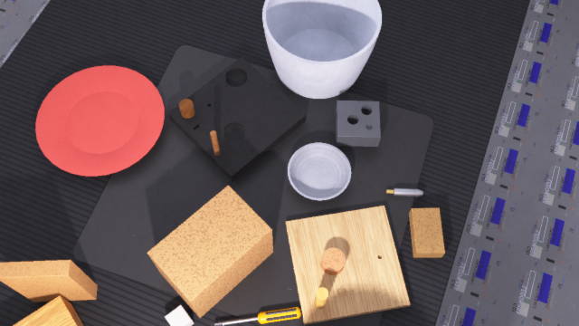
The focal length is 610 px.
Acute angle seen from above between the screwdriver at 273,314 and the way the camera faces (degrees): 80
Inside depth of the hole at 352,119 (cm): 2.1
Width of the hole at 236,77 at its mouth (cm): 3.4
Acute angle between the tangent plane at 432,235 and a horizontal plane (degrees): 0
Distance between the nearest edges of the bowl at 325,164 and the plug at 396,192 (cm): 5.4
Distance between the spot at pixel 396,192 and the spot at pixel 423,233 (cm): 7.2
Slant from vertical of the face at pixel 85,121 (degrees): 90
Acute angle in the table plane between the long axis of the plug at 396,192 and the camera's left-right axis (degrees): 3
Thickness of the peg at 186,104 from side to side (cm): 2.1
